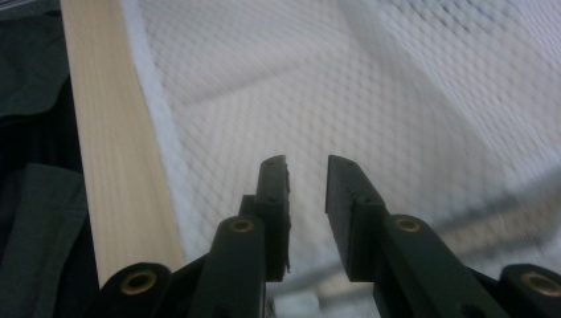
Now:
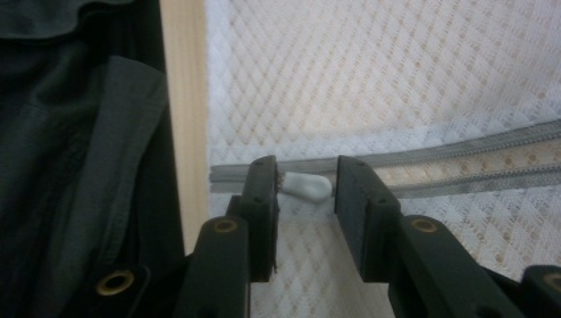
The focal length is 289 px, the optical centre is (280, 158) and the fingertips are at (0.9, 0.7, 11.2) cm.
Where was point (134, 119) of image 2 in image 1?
[56, 226]
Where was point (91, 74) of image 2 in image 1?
[6, 184]
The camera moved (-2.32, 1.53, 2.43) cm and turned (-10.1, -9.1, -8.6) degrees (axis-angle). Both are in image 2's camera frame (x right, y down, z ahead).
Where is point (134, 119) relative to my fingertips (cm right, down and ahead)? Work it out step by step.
Match in image 1: (56, 226)
Lens distortion: small
With the camera's turn undone = (56, 226) rotated by (10.1, 9.1, 8.6) degrees = (121, 143)
Parallax in y = 143 - 119 = 24 px
Pixels from centre = 143 - 158 = -15 px
Depth = (focal length * move down - pixels from centre * move ahead) / parallax = (289 * 1.53 - (-15) * 2.43) / 24 = (442.17 - (-36.45)) / 24 = 478.62 / 24 = 19.9 cm
Right of the camera = (x - centre x) * depth / focal length = (134 - 280) * 19.9 / 289 = -10.1 cm
Down from the camera = (y - centre y) * depth / focal length = (119 - 158) * 19.9 / 289 = -2.7 cm
Offset = (right, down, depth) - fingertips = (-10.1, -2.7, 19.9) - (0.9, 0.7, 11.2) = (-11.0, -3.4, 8.7) cm
Would closing now pinch that exact spot? no
